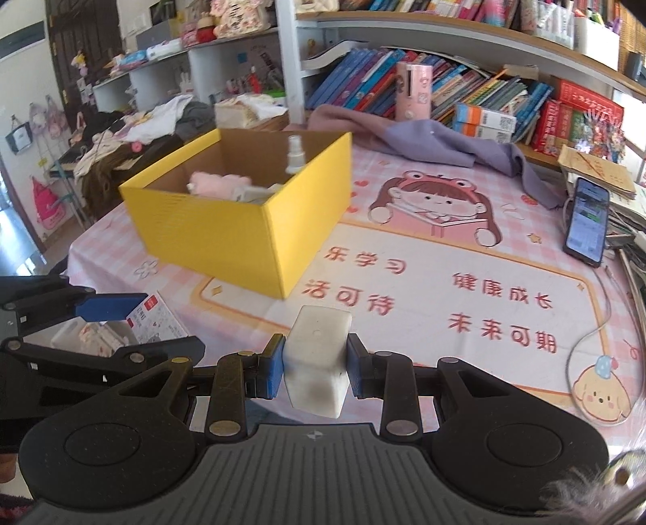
(1) How far does the surface at <214, 92> lie from the point of view of this shot? (in m) A rough figure will do.
Solution: 0.91 m
(2) In this picture, how far from the camera is the surface at <281, 162>? (in m) A rough figure will do.
Solution: 0.45 m
(3) Nearer to camera: the surface at <443, 275>, or the surface at <133, 354>?
Solution: the surface at <133, 354>
(4) does the surface at <116, 200> sit closer to the lens than the surface at <465, 80> does
Reply YES or NO.
Solution: NO
(5) what is distance of the surface at <518, 198> to the camera
(in m) A rough figure will do.
Solution: 0.46 m
